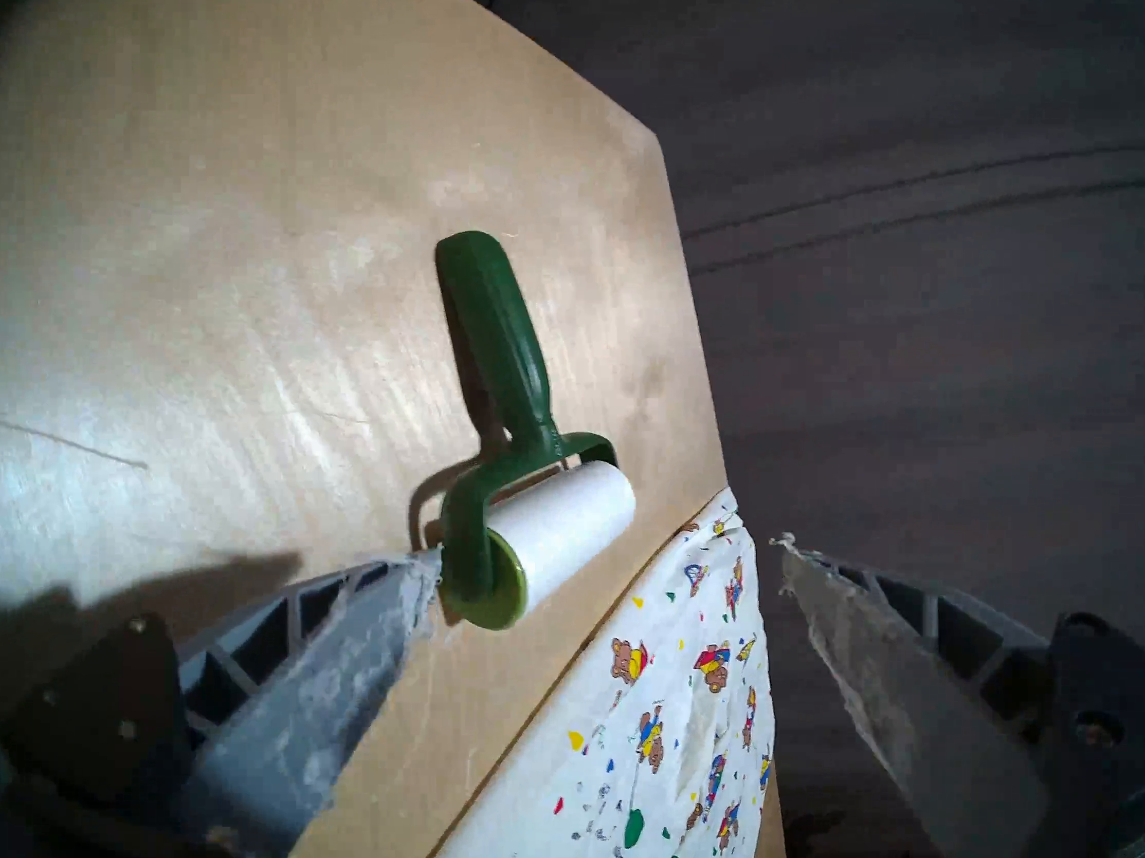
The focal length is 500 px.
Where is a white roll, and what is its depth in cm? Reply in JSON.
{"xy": [558, 523], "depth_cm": 20.1}
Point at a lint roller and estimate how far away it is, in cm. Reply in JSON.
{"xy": [507, 555], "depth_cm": 17.4}
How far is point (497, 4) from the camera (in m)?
1.169
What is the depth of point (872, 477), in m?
1.133
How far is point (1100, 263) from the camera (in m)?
0.848
